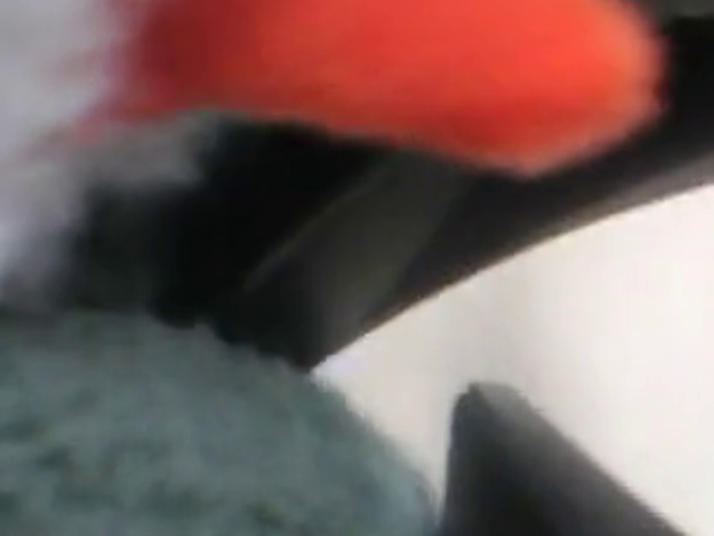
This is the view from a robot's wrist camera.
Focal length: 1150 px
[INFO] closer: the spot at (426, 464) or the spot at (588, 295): The spot at (426, 464)
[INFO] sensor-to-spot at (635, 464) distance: 230 millimetres
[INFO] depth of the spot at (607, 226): 265 millimetres
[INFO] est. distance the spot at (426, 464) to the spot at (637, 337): 63 millimetres
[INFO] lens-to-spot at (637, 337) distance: 249 millimetres
